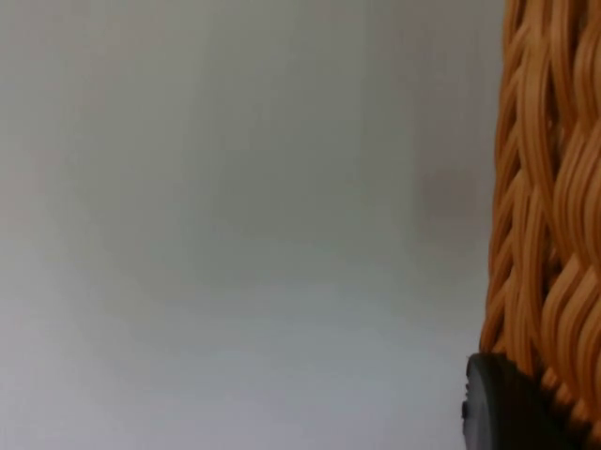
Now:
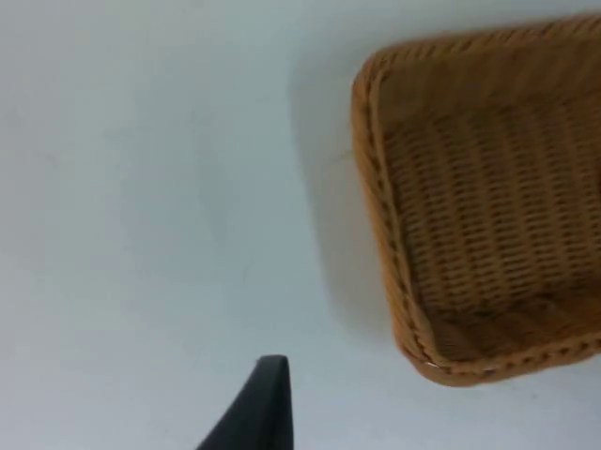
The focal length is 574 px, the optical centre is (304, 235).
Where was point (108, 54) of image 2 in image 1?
out of view
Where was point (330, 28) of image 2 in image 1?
out of view
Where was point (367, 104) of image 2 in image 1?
out of view
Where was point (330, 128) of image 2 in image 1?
out of view
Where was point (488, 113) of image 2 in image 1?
out of view
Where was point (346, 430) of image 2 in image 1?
out of view
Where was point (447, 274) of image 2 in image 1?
out of view
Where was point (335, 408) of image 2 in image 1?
out of view
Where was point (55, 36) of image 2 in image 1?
out of view
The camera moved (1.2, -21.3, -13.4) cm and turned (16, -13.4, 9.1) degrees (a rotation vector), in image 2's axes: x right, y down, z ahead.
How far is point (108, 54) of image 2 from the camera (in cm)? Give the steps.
In image 1: out of view, so can't triangulate
Estimated depth ≈ 37.9 cm
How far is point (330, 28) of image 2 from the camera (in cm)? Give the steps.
In image 1: out of view, so can't triangulate
Estimated depth ≈ 40.8 cm
